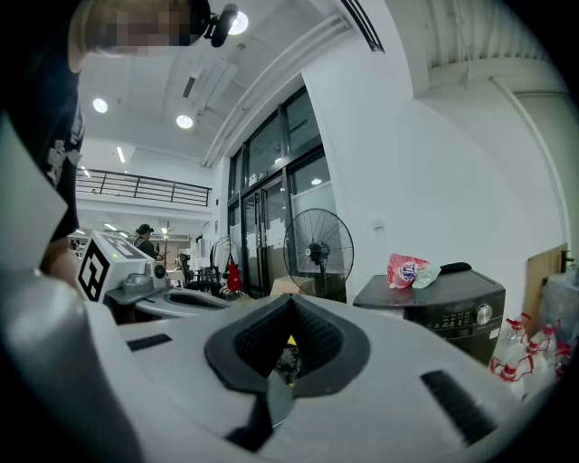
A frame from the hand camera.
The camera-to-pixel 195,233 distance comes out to 15ft.
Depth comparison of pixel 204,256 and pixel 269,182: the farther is pixel 204,256.
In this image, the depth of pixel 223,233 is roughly 12ft.
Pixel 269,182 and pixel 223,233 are 7ft apart.
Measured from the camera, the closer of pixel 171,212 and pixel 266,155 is pixel 266,155.
